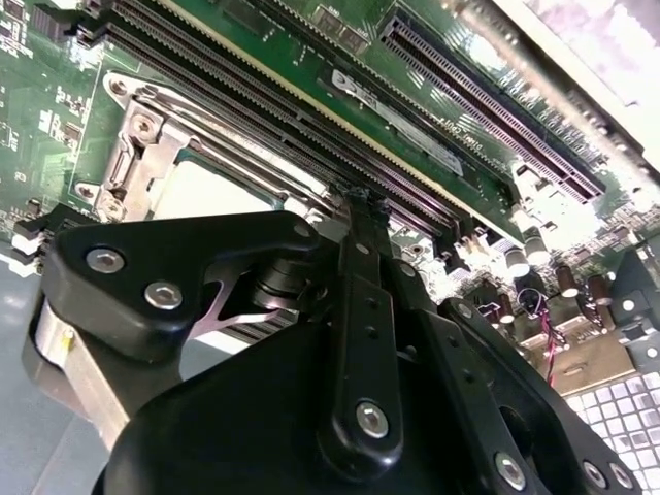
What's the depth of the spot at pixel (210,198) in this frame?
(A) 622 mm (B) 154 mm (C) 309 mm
B
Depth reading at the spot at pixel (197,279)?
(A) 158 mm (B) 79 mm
B
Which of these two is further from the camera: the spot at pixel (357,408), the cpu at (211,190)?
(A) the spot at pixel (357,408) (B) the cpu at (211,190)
B
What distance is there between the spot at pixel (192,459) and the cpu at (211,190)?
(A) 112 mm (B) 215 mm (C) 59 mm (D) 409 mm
A
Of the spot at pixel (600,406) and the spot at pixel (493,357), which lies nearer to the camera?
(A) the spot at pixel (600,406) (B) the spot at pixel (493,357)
B
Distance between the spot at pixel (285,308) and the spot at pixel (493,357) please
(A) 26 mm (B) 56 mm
B
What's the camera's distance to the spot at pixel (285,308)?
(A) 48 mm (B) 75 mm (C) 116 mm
C
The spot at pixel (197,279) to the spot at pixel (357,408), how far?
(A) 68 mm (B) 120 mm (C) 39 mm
C
